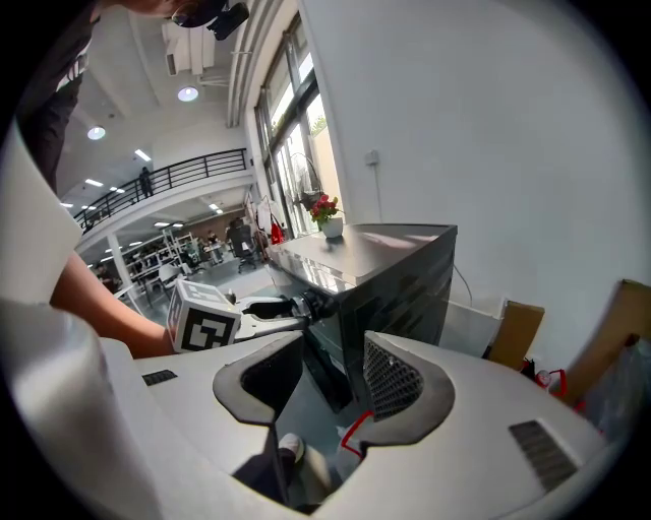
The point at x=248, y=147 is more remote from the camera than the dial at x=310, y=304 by 3.412 m.
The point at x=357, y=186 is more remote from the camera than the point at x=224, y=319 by 0.936 m.
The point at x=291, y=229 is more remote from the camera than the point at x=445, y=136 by 3.156 m.
